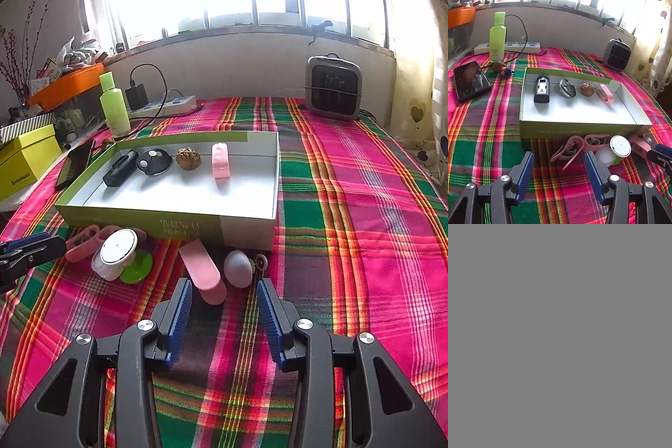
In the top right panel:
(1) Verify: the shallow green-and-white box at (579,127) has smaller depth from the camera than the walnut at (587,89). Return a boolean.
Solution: True
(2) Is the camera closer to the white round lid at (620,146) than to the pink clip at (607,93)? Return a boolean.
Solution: True
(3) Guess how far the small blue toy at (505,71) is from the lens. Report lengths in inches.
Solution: Approximately 9.6 inches.
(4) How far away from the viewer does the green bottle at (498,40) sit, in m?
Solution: Approximately 0.263 metres.
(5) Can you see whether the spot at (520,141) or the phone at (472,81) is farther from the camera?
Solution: The phone at (472,81).
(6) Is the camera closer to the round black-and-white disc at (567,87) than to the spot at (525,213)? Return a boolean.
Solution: False
